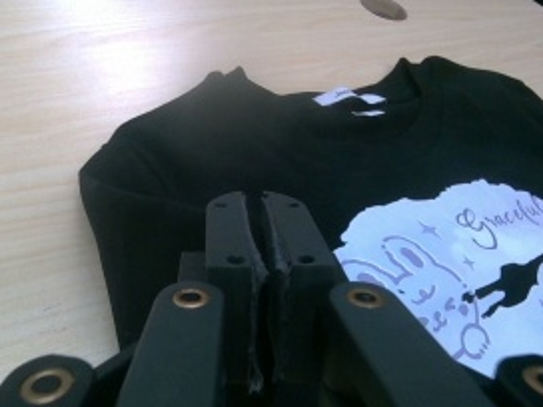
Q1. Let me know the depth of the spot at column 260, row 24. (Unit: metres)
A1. 0.361 metres

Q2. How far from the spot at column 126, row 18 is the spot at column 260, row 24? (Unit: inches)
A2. 4.3 inches

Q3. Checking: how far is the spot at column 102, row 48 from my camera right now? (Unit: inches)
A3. 11.2 inches

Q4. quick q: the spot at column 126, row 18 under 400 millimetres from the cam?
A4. yes

